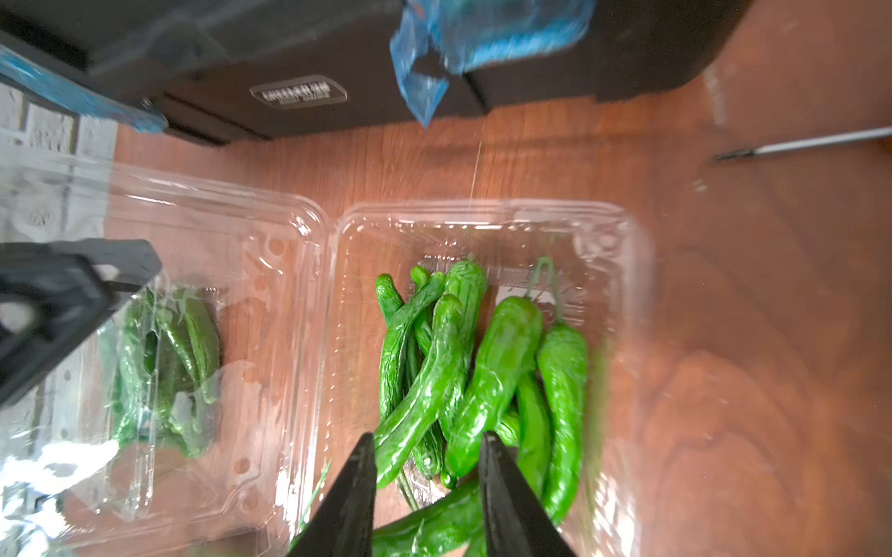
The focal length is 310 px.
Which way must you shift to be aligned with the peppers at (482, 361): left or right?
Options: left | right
right
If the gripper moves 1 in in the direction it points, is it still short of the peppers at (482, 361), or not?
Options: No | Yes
Yes
